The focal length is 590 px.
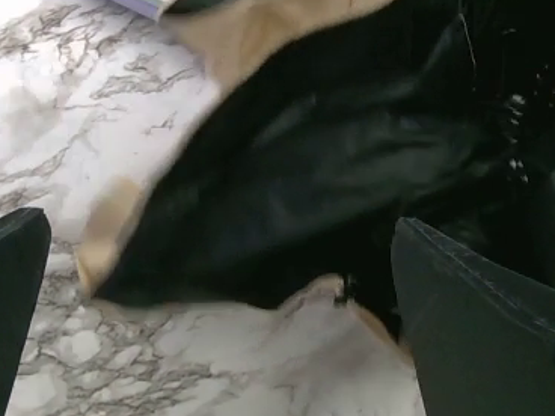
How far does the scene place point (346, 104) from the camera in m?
0.264

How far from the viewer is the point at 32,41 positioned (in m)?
0.504

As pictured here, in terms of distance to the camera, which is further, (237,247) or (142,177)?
(142,177)

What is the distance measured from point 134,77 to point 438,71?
323 mm

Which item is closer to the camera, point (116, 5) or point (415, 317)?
point (415, 317)

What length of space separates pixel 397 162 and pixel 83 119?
1.047 ft

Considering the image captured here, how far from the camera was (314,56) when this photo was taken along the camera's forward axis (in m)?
0.254

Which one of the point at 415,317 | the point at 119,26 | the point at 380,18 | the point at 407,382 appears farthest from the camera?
the point at 119,26

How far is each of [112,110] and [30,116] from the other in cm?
6.8

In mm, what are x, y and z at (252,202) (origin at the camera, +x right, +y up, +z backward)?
(-11, 3, -258)

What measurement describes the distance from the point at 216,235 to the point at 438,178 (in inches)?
3.89

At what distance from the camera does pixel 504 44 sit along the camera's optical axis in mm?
266

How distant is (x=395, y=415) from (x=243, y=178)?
0.278 metres

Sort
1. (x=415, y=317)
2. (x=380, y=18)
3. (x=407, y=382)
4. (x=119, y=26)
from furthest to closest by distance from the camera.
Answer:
(x=119, y=26) → (x=407, y=382) → (x=380, y=18) → (x=415, y=317)

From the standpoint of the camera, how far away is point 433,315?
12.0 centimetres

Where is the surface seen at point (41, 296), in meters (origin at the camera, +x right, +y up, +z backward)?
(-0.175, -0.065, -0.431)

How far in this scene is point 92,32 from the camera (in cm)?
52.0

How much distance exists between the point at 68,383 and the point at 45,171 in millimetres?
166

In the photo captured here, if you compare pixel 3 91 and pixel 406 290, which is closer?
pixel 406 290

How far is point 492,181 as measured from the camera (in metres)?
0.266

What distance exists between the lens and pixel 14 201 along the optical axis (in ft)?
1.482

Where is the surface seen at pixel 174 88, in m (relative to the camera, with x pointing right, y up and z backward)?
(-0.092, 0.107, -0.516)

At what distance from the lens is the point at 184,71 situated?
52.4 cm
